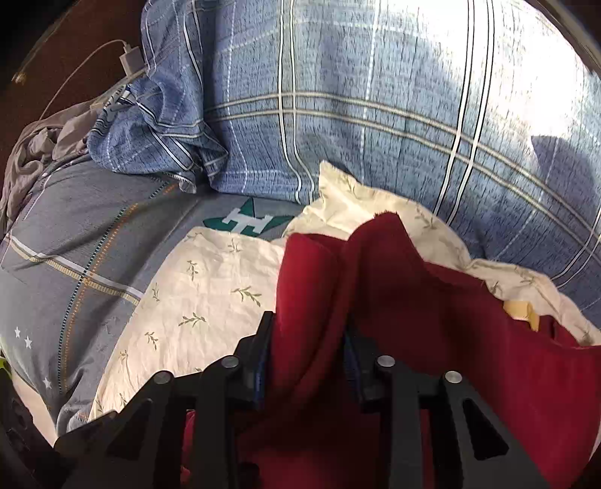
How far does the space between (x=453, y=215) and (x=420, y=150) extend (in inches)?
2.28

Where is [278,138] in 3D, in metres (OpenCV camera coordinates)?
(-0.022, -0.110, 0.197)

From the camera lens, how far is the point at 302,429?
0.303 feet

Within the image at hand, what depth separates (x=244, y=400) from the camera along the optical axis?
0.063 meters

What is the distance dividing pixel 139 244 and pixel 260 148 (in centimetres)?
17.6

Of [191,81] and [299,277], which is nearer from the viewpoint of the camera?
[299,277]

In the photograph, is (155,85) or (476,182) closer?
(476,182)

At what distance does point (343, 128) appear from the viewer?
16.1cm

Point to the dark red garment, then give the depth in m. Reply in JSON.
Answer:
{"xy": [470, 339], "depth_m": 0.109}

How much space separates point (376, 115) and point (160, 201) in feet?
0.798

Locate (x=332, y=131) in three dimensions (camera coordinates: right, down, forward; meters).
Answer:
(0.024, -0.100, 0.165)

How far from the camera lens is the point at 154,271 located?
0.712ft

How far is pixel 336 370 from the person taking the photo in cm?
9.8

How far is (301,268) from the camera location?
0.334ft

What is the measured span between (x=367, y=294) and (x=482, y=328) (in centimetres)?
8.5

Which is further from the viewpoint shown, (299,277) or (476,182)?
(476,182)

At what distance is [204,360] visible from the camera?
149 mm

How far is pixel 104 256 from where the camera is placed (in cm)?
18.7
